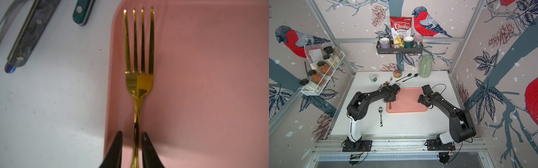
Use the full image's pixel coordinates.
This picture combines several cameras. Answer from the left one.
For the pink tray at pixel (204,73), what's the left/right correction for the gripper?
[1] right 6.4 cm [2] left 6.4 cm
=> [1]
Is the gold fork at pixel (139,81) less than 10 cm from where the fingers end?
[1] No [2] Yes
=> [2]
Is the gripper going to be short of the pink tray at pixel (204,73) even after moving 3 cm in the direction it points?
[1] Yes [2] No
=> [2]
